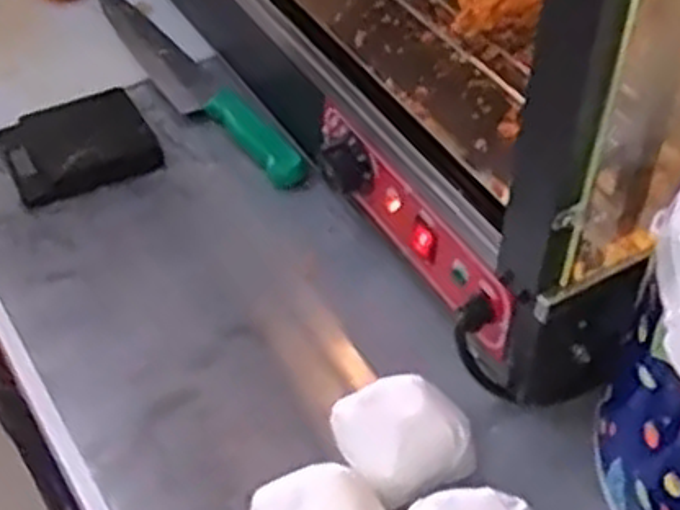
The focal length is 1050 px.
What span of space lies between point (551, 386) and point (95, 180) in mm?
412

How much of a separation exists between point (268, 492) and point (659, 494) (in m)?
0.224

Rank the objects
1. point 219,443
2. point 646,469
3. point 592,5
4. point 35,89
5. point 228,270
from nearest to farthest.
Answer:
point 592,5 < point 646,469 < point 219,443 < point 228,270 < point 35,89

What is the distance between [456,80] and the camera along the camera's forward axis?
778 mm

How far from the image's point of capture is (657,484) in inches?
23.85

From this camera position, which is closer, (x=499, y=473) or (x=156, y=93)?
(x=499, y=473)

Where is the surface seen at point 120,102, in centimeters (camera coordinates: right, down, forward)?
(-19.9, -13.8, 93.4)

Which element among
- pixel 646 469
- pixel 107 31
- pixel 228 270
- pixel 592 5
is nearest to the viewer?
pixel 592 5

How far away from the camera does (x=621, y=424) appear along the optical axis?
0.655 metres

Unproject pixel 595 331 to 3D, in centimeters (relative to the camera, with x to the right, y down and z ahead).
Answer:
(17.1, 5.1, 72.3)

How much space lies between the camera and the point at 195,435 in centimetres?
72.2

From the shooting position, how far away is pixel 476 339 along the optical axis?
0.720m

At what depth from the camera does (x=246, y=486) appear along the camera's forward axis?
0.691 m

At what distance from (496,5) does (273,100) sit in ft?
0.881

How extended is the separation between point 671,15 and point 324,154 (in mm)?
309

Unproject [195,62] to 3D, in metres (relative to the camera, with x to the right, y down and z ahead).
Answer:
(-0.140, -0.186, 1.002)

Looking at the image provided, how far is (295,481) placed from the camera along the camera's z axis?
64.1cm

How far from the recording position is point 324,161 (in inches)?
31.93

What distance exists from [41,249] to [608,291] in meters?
0.440

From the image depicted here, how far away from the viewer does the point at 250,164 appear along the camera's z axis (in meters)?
0.902

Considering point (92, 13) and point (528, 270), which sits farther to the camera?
point (92, 13)

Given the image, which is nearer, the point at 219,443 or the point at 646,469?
the point at 646,469

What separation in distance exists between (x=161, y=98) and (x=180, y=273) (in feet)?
0.674
